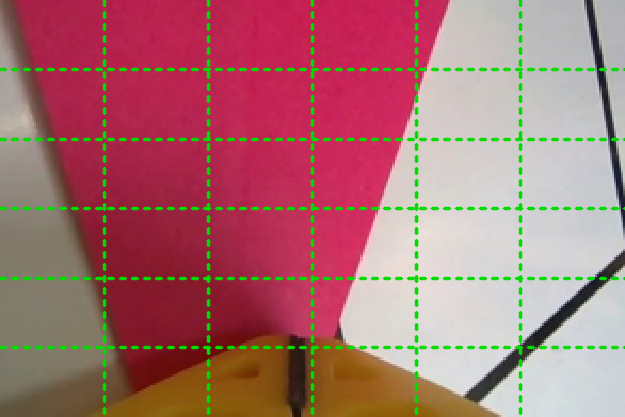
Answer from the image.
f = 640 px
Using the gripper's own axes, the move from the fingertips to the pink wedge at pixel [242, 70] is 0.8 centimeters to the left, 4.0 centimeters up and 1.9 centimeters forward.
